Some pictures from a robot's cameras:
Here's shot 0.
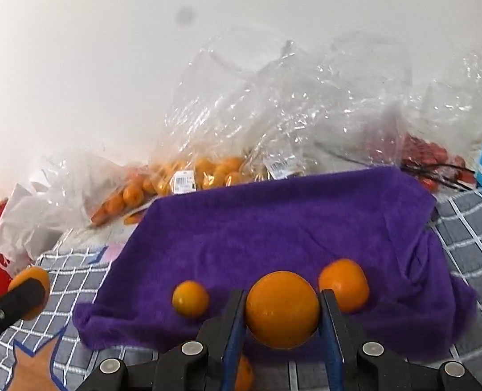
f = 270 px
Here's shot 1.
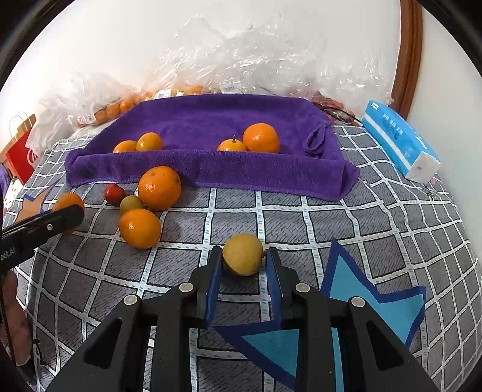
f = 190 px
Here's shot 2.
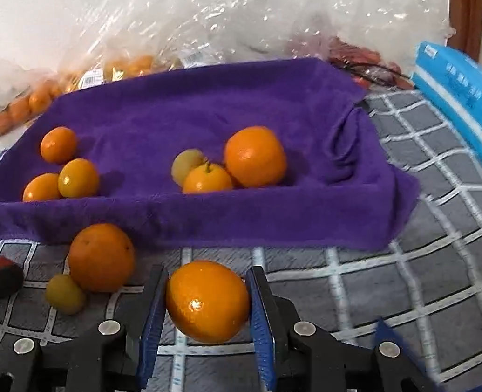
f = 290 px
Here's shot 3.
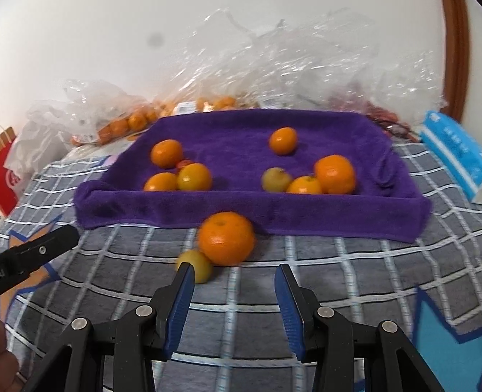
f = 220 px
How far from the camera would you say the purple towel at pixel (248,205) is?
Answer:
17.0 cm
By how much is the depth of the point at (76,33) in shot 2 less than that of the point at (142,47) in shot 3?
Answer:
6.9 cm
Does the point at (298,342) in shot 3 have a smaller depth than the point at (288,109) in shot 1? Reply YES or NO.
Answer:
YES
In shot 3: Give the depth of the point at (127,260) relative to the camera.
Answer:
17.1 cm
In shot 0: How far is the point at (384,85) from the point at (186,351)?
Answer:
28.8 cm
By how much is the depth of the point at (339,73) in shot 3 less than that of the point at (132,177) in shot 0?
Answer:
20.9 cm
